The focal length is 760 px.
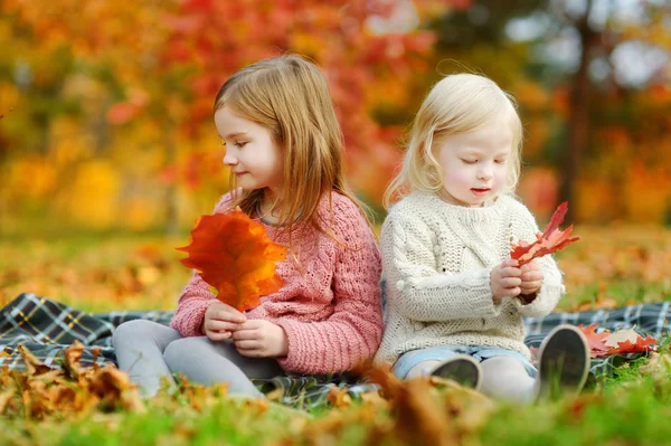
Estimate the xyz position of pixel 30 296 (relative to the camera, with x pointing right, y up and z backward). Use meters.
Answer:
(-1.32, -0.32, -3.29)

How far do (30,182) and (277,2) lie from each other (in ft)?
33.1

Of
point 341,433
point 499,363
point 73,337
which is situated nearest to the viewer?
point 341,433

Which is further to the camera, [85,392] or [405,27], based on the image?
[405,27]

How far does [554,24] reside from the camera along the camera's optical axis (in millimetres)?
12898

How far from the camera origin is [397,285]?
8.16 ft

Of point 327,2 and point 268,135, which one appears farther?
point 327,2

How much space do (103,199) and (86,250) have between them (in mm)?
8959

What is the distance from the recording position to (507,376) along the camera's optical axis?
87.1 inches

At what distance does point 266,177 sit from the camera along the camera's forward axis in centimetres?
256

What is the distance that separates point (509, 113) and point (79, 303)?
258 centimetres

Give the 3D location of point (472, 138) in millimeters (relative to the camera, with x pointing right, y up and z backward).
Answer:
(444, 276, -2469)

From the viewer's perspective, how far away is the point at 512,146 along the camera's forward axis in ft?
8.66

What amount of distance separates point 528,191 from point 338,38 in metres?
13.4

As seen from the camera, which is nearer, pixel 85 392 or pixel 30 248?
pixel 85 392

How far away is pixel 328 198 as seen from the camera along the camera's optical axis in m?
2.67

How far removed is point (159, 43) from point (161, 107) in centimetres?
136

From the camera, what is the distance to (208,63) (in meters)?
6.91

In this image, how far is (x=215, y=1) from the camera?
666 centimetres

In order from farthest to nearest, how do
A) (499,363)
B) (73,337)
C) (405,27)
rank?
(405,27), (73,337), (499,363)

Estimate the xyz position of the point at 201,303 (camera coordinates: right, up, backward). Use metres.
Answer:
(-0.45, -0.27, -2.57)

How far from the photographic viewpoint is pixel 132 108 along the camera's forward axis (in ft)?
27.2

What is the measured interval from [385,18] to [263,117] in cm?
480
